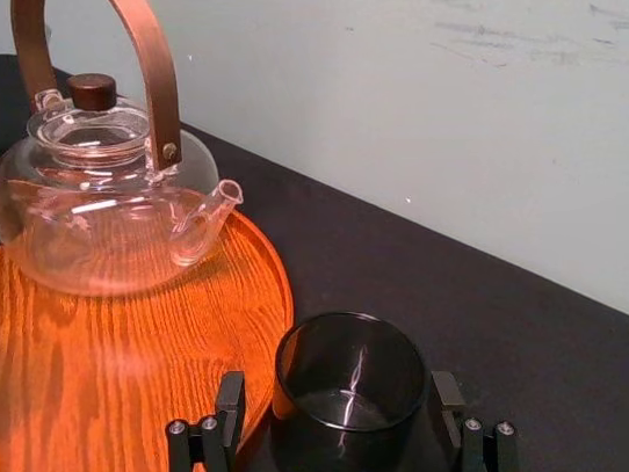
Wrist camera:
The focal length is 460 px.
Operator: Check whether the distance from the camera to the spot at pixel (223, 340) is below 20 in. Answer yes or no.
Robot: Yes.
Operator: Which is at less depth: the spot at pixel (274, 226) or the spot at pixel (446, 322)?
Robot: The spot at pixel (446, 322).
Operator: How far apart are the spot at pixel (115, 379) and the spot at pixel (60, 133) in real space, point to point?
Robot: Roughly 5.8 in.
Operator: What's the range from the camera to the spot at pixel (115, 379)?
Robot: Roughly 9.6 in.
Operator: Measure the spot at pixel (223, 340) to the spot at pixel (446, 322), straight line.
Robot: Roughly 5.7 in.
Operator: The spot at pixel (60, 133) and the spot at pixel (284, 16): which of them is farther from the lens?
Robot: The spot at pixel (284, 16).
